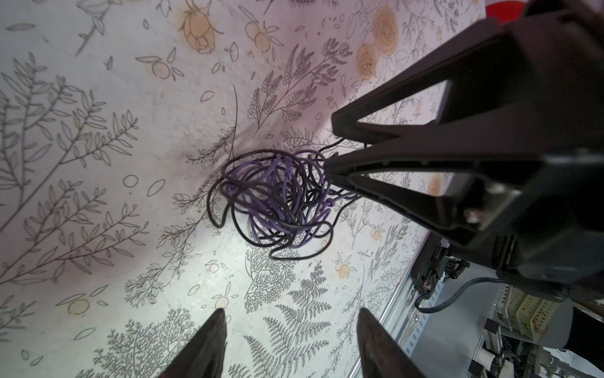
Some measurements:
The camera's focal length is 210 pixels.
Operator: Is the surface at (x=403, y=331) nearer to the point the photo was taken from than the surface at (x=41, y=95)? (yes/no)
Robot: no
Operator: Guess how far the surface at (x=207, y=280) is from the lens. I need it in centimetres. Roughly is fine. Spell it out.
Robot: fourteen centimetres
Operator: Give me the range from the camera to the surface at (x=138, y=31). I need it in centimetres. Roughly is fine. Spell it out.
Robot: ten centimetres
